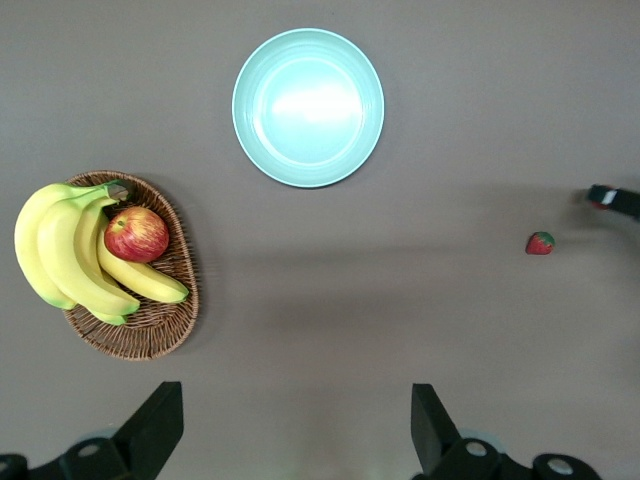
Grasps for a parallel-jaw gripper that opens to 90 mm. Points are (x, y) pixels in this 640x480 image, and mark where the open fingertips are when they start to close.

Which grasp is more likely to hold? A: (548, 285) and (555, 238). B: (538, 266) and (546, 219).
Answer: B

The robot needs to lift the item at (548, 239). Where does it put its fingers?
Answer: [[519, 247], [557, 238]]

